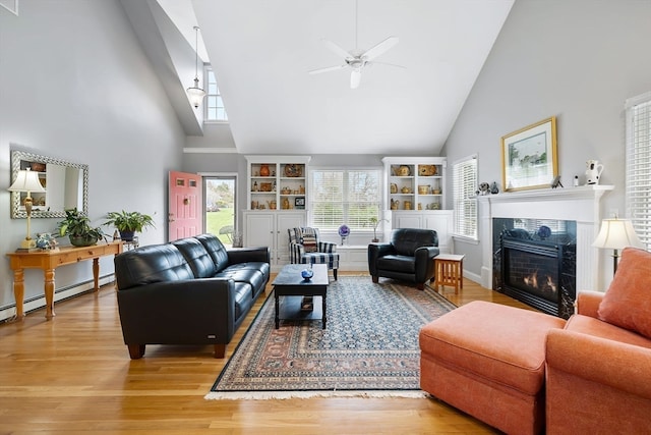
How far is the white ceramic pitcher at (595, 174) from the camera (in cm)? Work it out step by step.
Endpoints: (594, 160), (594, 184)
Real size ~ 23.5 cm
Apparent size = 184 - 160 = 24 px
Focal length ~ 300 px
Depth = focal length * real size / apparent size = 300 * 23.5 / 24 = 293.8 cm
